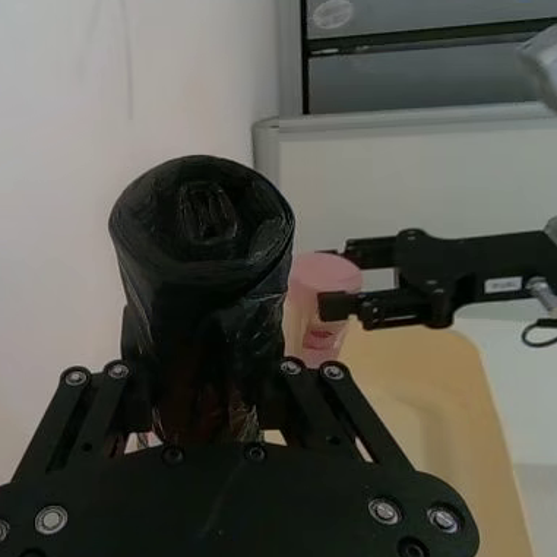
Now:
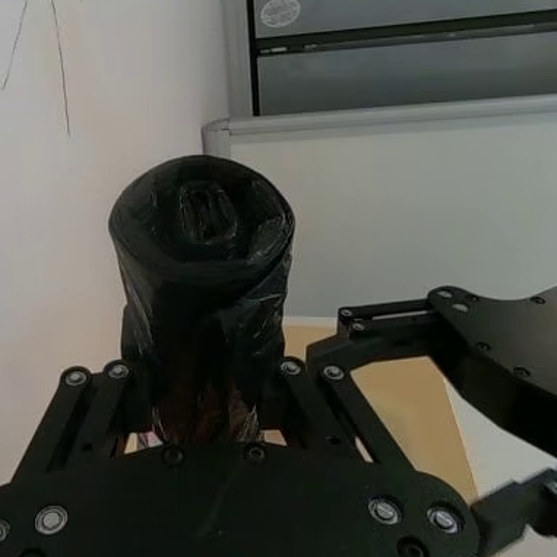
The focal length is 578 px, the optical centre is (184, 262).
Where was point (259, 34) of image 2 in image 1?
[311, 35]
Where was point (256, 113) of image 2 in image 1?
[306, 111]
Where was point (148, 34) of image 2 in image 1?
[204, 32]
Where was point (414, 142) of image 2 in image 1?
[464, 144]
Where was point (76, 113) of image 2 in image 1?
[137, 103]
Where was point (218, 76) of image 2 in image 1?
[269, 76]
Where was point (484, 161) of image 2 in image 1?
[536, 164]
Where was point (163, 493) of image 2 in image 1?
on the gripper
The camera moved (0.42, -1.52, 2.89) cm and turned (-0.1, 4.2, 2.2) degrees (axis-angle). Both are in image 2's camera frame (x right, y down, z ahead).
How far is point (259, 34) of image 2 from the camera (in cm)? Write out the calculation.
In image 1: (311, 35)
Lens distortion: small
With the camera's turn undone = (311, 35) rotated by (0.1, -4.2, -2.2) degrees = (259, 33)
Disparity in y = 33 - 34 = -1 px, too small to triangulate
Depth ≈ 131.2 cm
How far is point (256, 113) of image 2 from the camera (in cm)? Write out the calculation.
In image 1: (306, 111)
Lens distortion: small
With the camera's turn undone = (306, 111) rotated by (0.1, -4.2, -2.2) degrees = (257, 108)
Disparity in y = 108 - 113 = -5 px, too small to triangulate
Depth ≈ 137.0 cm
